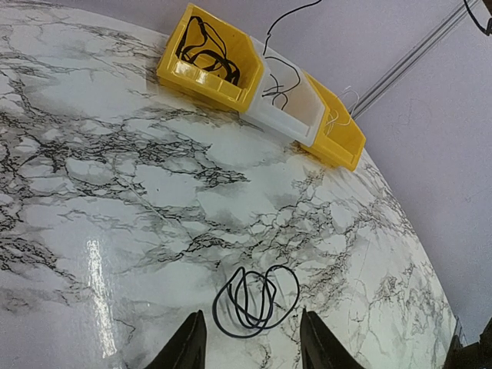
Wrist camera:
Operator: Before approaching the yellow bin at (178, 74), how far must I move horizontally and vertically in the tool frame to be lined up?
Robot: 8.3 cm left; 9.4 cm up.
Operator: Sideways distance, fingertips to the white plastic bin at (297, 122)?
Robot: 6.5 cm right.
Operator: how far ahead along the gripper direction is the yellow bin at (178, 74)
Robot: 23.3 cm.
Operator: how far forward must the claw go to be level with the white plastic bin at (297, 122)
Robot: 30.5 cm.
